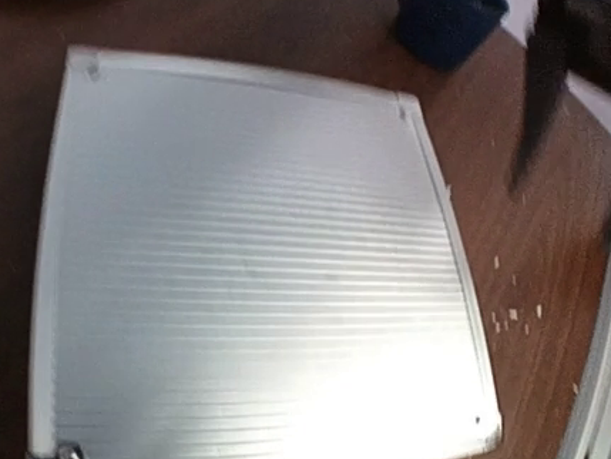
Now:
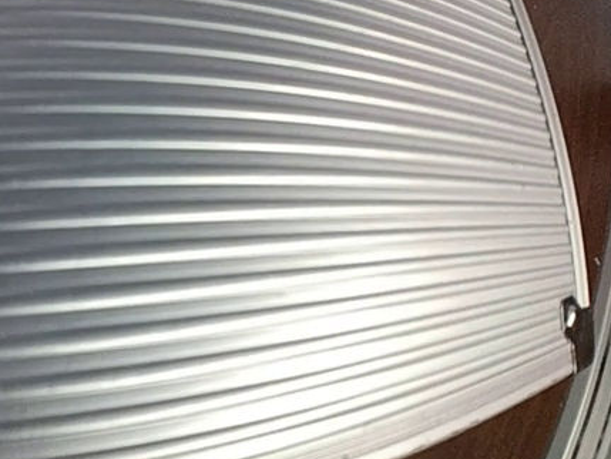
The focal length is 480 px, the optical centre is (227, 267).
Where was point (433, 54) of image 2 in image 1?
[394, 300]
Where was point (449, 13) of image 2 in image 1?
[407, 273]
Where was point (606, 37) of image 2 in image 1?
[597, 197]
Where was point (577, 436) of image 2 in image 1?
out of view
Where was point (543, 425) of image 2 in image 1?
out of view
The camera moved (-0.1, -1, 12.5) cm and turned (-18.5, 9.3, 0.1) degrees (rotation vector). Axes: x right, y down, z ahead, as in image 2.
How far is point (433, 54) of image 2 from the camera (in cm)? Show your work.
In image 1: (394, 300)
Lens distortion: too large to triangulate
Depth by eye ≈ 8.3 cm
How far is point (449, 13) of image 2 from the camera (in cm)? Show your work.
In image 1: (407, 273)
Lens distortion: too large to triangulate
Depth by eye ≈ 8.9 cm
